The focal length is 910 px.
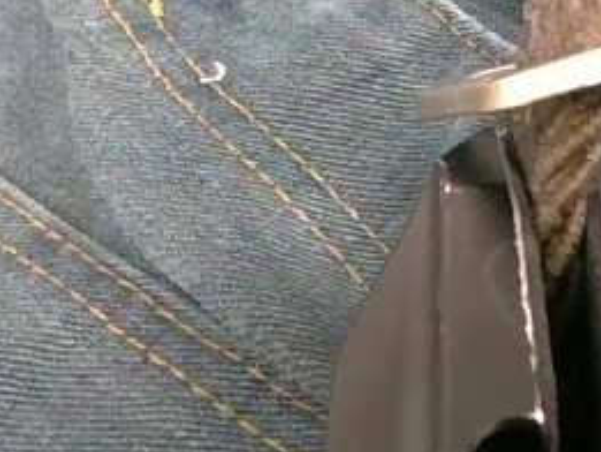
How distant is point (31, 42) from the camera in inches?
7.01

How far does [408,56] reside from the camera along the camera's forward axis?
0.149 meters

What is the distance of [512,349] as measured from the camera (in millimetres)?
62

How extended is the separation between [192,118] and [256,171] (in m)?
0.018

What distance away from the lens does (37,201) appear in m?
0.156

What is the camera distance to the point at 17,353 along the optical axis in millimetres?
141

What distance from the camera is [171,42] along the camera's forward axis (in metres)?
0.168

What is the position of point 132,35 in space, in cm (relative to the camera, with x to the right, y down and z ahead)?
(-3.1, -3.5, 17.2)

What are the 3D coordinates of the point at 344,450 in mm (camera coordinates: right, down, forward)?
(3, 15, 63)

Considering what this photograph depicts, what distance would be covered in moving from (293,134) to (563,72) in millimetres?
84

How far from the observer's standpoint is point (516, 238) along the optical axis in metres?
0.068

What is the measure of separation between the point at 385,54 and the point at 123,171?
0.047m

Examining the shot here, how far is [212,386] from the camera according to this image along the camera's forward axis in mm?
129

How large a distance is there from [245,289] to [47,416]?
31 mm

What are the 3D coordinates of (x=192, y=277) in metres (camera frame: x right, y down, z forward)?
(-0.015, 0.007, 0.139)

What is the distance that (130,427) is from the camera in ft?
0.426
